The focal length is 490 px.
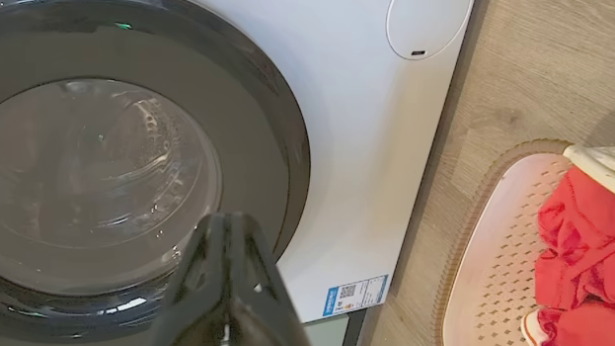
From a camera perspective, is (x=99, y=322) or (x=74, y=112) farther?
(x=99, y=322)

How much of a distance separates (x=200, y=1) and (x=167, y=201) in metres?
0.25

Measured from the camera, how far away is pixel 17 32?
36.9cm

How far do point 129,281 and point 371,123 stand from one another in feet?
1.20

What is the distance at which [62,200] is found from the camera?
0.53 m

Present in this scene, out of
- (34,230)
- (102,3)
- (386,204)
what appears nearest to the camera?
(102,3)

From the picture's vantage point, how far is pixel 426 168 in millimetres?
751

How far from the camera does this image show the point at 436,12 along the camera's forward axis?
22.84 inches

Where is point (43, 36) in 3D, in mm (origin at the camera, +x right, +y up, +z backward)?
(-224, 117, -381)

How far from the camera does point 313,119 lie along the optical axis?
58.3 centimetres

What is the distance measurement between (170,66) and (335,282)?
451mm

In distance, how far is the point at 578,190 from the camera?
1.418 feet

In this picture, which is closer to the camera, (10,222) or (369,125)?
(10,222)

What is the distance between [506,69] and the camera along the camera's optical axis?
60.4cm

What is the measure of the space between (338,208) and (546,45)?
30.6 centimetres

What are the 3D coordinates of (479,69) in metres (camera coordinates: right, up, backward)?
(0.208, 0.128, -0.640)

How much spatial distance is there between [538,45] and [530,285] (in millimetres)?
252

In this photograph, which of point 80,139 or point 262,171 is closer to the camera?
point 80,139

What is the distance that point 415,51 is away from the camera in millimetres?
595

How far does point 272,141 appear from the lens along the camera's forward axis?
0.54m

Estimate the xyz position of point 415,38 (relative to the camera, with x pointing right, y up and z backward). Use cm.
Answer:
(12.1, 15.6, -58.4)

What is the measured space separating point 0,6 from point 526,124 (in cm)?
55.1

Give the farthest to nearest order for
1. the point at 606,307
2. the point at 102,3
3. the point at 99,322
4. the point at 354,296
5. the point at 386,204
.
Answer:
1. the point at 354,296
2. the point at 386,204
3. the point at 99,322
4. the point at 606,307
5. the point at 102,3
